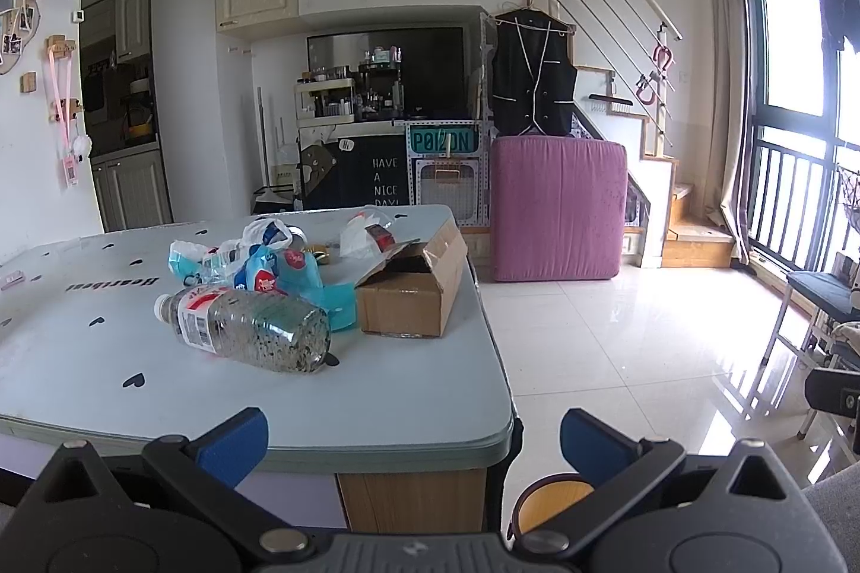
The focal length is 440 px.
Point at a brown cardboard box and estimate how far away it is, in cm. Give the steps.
Pixel: (406, 295)
Opposite edges: (411, 242), (411, 336)
Span in the image = 336 - 242 = 94 px
Actual span ≈ 8.1 cm
Distance = focal length * actual span / span in the image = 440 * 8.1 / 94 = 37.9 cm
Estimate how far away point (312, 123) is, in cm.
222.3
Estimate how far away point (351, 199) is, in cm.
239.9
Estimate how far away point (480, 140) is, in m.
2.148
